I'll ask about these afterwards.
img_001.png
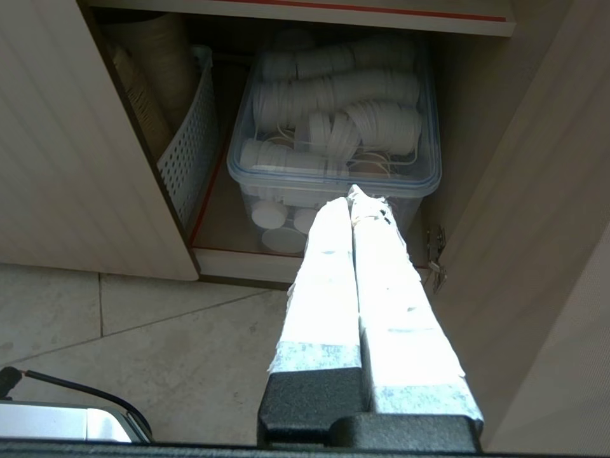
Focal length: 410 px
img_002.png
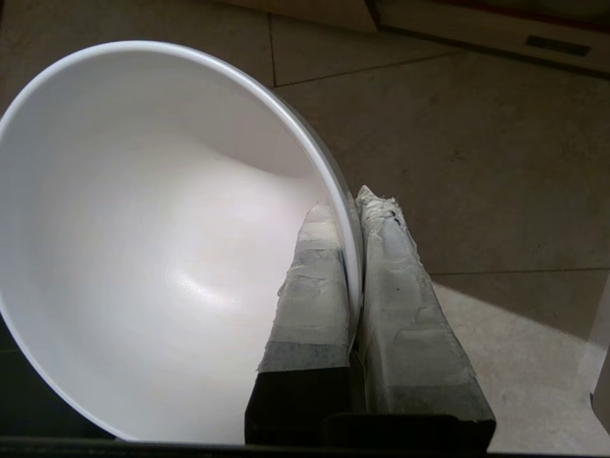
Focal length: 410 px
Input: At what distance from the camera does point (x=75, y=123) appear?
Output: 132 mm
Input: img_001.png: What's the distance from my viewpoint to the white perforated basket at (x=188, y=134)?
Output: 693 mm
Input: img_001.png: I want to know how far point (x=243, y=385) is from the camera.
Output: 700 mm
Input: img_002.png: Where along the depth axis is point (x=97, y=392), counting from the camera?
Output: 142 mm
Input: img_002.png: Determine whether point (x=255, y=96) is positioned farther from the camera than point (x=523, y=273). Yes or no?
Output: no
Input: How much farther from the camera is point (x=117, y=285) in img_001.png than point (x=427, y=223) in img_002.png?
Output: 166 mm
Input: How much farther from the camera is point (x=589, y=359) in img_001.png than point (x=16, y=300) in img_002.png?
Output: 157 mm
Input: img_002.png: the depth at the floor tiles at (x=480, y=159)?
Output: 617 mm
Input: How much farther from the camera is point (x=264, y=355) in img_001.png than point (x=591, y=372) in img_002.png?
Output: 162 mm
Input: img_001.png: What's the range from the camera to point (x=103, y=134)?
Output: 466 mm
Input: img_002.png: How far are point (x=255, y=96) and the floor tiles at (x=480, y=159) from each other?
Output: 585 mm
